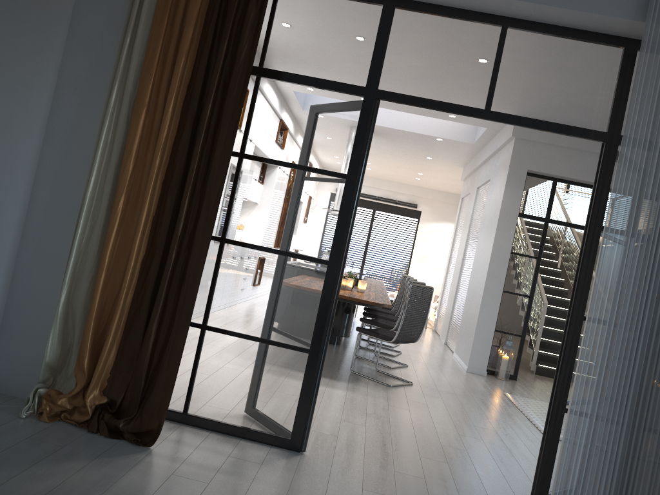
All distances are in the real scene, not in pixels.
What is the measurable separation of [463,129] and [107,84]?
7130 mm

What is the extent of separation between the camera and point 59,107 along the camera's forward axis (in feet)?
10.7

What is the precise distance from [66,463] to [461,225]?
915 centimetres

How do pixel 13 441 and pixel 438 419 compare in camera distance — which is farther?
pixel 438 419

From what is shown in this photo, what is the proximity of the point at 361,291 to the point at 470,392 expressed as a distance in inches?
62.0

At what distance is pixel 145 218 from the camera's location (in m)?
3.06

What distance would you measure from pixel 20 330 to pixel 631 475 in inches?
132

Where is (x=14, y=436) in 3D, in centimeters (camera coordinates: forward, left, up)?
(271, 149, -97)

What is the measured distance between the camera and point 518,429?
4900mm

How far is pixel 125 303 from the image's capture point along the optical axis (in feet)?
10.0

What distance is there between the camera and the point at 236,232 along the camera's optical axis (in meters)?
3.37

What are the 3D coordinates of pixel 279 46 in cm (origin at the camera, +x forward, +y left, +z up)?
(340, 30, 111)

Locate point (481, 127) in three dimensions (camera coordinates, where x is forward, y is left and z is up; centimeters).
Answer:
(891, -236, 163)

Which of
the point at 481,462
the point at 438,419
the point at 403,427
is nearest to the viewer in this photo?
the point at 481,462

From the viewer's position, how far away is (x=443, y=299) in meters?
11.2

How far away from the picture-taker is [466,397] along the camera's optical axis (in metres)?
5.72

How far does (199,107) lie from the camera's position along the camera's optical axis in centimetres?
311

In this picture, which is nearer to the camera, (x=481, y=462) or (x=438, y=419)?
(x=481, y=462)

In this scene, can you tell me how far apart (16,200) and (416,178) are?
39.6 feet

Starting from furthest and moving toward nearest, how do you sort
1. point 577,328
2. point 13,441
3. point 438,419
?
point 438,419
point 577,328
point 13,441

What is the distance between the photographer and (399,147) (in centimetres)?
1097

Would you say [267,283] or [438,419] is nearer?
[267,283]

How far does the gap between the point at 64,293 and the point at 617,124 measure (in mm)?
3190
